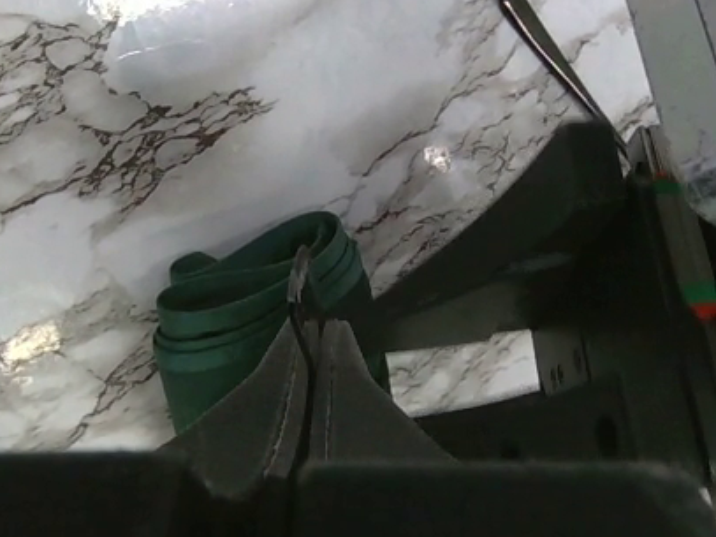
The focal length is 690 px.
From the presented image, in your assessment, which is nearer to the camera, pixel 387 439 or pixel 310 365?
pixel 387 439

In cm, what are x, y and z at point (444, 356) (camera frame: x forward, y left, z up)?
(30.7, -3.8, -3.9)

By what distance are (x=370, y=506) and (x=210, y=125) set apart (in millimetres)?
211

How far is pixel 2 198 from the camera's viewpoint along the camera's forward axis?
204mm

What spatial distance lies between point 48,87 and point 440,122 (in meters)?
0.14

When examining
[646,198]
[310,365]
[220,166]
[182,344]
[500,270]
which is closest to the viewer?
[310,365]

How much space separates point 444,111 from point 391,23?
4.1 cm

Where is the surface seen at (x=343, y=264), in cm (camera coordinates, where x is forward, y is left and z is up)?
(23.2, 0.5, 0.1)

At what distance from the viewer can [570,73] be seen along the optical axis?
0.30 meters

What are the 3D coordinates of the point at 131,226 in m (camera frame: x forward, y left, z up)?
(0.225, 0.075, 0.014)

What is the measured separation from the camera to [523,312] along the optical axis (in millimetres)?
199

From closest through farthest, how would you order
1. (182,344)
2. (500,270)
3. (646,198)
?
(646,198) < (500,270) < (182,344)

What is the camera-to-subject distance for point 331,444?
8.2cm

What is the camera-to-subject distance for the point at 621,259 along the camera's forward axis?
0.15 metres

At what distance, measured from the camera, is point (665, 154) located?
0.479 feet

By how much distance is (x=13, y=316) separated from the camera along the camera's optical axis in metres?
0.21

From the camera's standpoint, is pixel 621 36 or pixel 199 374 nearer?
pixel 199 374

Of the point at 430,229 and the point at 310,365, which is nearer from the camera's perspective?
the point at 310,365

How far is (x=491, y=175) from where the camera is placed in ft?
0.96

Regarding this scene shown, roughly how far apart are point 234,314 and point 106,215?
0.183 feet

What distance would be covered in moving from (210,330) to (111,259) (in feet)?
0.15

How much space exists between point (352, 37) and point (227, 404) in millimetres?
181

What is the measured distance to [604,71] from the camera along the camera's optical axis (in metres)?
0.31
